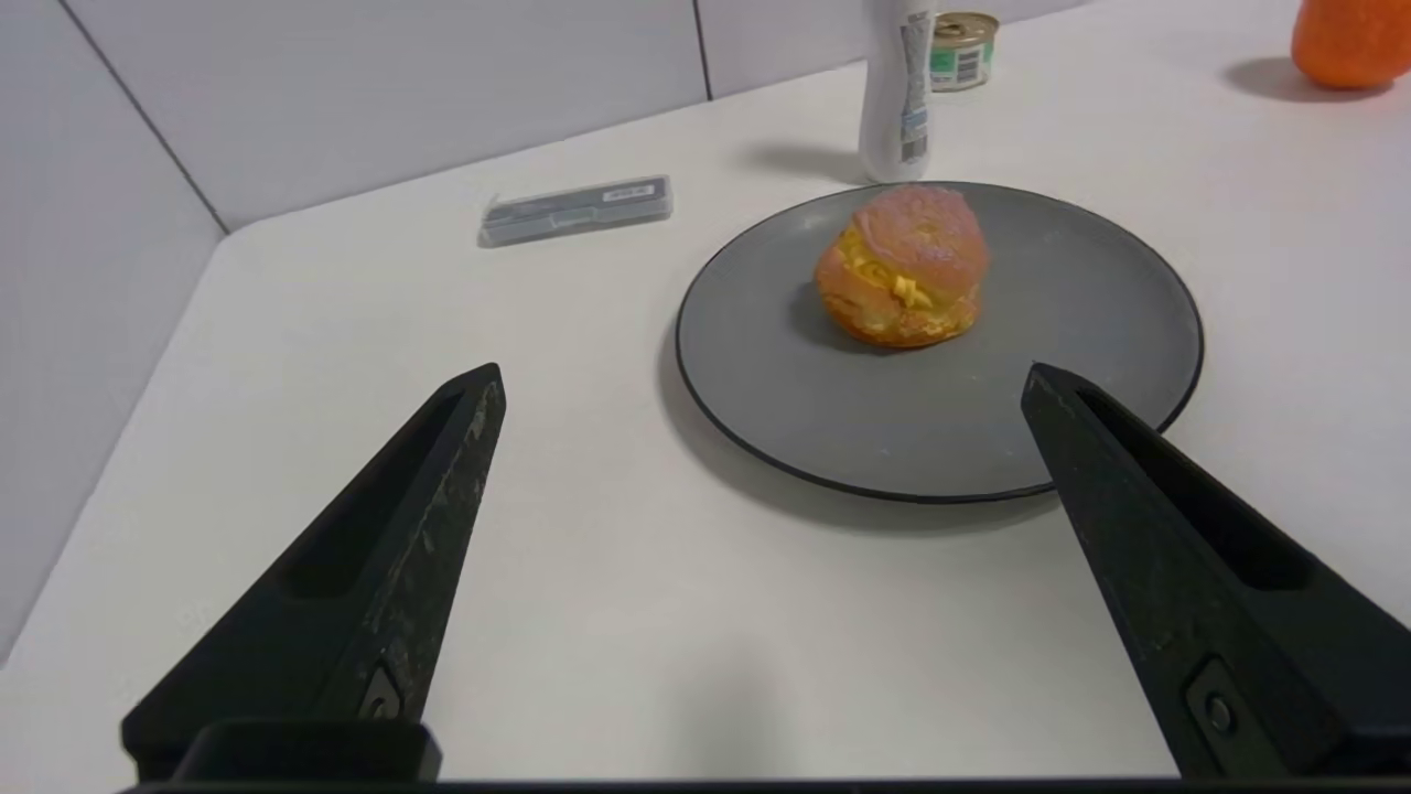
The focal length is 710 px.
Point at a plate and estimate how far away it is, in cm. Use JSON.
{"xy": [1058, 320], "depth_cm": 32.4}
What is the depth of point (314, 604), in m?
0.072
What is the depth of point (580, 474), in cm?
31.4
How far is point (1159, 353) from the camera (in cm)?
29.0
